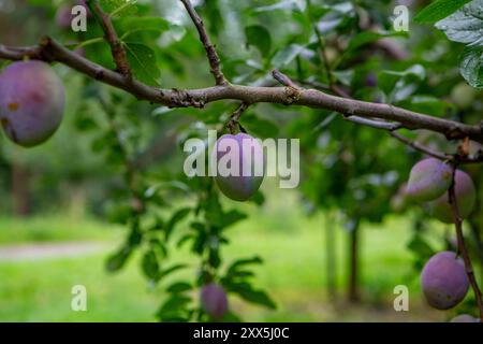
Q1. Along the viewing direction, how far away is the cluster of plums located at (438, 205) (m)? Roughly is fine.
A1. approximately 0.71 m

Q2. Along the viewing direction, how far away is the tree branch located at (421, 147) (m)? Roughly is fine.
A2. approximately 0.71 m

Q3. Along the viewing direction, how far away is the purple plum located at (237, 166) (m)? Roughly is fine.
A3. approximately 0.56 m

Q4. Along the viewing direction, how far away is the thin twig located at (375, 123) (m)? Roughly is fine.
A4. approximately 0.65 m

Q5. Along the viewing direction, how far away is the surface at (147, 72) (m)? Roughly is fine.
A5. approximately 0.61 m

